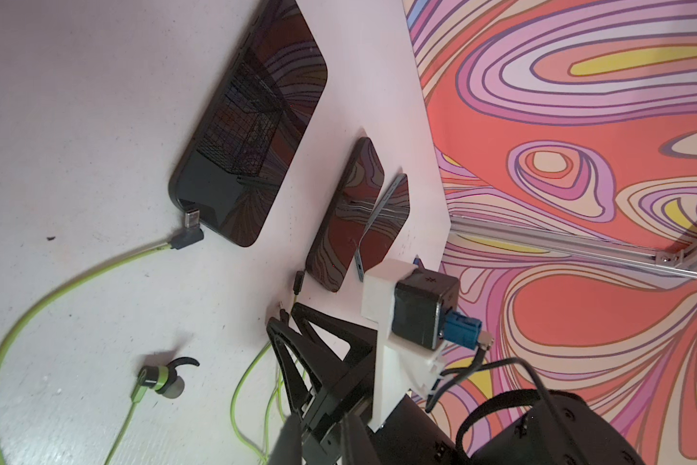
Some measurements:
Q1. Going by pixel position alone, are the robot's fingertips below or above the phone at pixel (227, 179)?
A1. below

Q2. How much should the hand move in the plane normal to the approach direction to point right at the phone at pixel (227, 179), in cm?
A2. 5.6 cm to the left, 3.6 cm up

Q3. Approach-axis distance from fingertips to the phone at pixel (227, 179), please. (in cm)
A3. 13.2 cm

